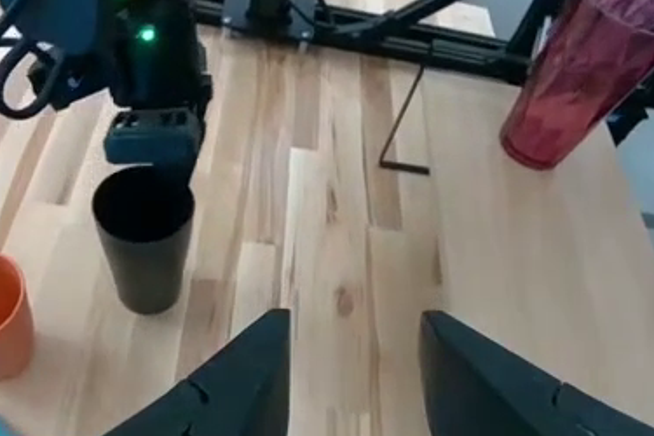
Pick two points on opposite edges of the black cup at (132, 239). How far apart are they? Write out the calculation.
Actual size: about 6.5 cm
Edge pixels: (100, 239), (189, 239)
Size in pixels = 189 - 100 = 89 px
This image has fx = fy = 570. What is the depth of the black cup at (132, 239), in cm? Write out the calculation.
Distance from the camera = focal length * actual size / size in pixels = 570 * 6.5 / 89 = 41.6 cm
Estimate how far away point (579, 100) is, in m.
0.446
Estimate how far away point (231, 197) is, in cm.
61.8
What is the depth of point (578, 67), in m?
0.428
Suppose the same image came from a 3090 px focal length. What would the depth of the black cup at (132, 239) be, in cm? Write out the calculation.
Distance from the camera = focal length * actual size / size in pixels = 3090 * 6.5 / 89 = 225.7 cm
